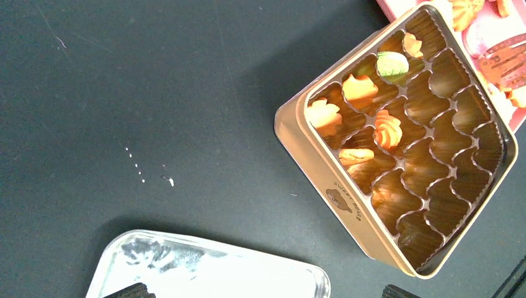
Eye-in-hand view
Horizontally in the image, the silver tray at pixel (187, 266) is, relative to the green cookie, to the left.
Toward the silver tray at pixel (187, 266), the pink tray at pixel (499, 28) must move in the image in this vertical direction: down.
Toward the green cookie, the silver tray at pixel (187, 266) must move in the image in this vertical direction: up.
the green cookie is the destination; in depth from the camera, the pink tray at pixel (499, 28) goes closer
